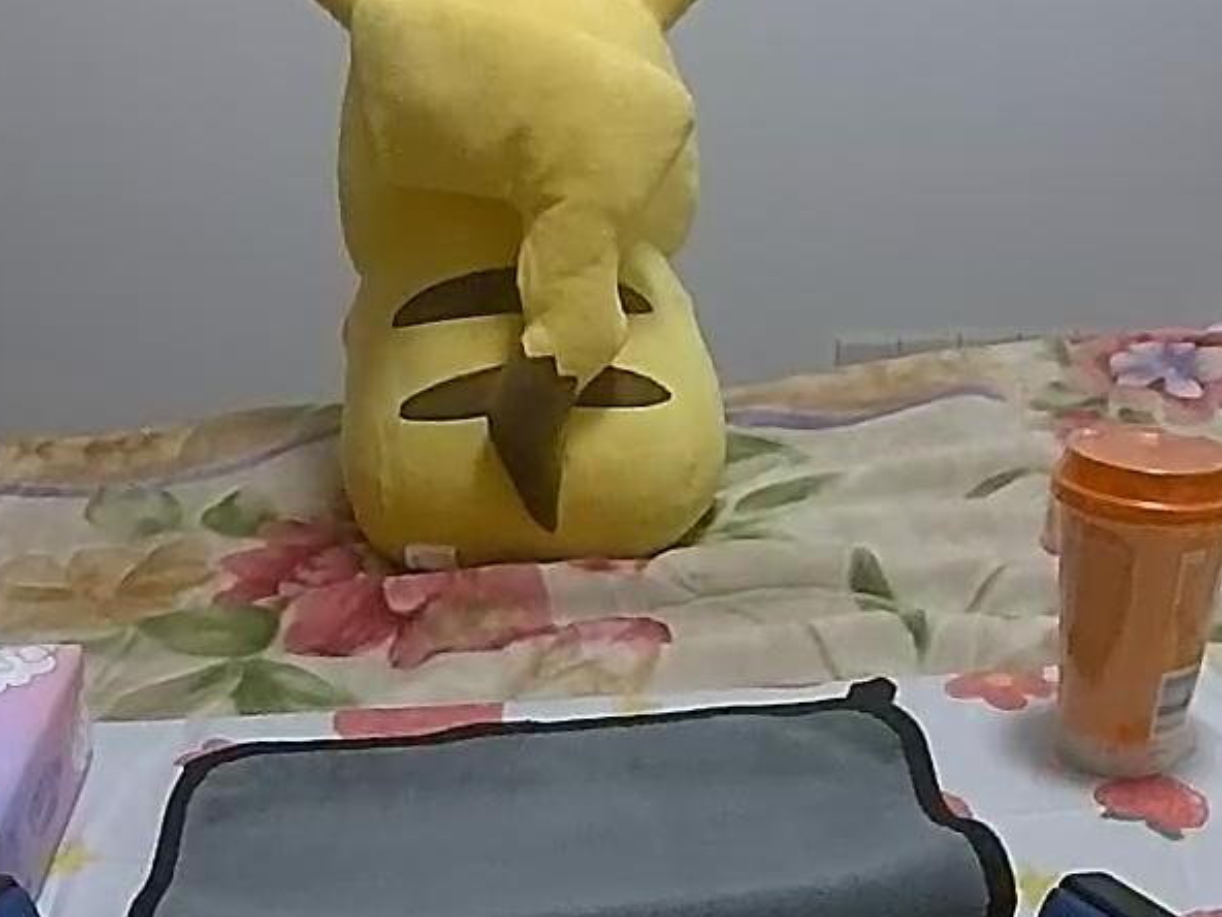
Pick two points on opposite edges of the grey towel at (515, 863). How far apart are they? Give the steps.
Actual span ≈ 30.9 cm
Edges: (136, 899), (970, 820)
Span in pixels = sqrt((970 - 136)^2 + (899 - 820)^2) = 838 px
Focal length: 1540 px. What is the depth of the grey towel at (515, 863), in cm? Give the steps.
Depth = focal length * actual span / span in pixels = 1540 * 30.9 / 838 = 56.8 cm
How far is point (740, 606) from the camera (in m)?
0.84
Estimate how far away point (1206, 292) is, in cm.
201.2
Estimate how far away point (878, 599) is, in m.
0.86
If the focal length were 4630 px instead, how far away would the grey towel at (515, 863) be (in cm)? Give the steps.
Depth = focal length * actual span / span in pixels = 4630 * 30.9 / 838 = 170.7 cm
